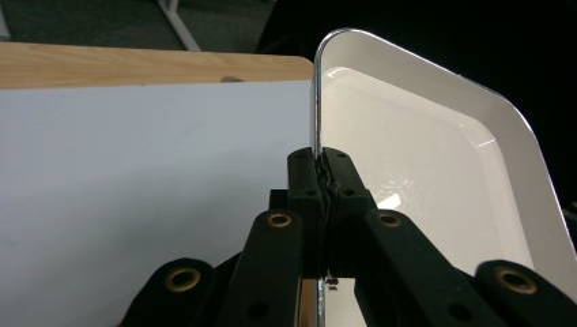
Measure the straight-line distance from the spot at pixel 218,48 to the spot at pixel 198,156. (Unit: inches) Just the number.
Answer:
56.3
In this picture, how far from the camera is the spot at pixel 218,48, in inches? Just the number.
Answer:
61.9
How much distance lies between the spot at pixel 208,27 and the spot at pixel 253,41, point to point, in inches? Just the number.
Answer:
11.2
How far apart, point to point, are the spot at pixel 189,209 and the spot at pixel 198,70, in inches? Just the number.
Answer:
9.5
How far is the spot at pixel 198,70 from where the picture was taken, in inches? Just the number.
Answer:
16.7
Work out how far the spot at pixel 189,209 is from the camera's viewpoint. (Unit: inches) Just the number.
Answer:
10.5
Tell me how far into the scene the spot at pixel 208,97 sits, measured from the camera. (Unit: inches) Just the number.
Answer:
14.8
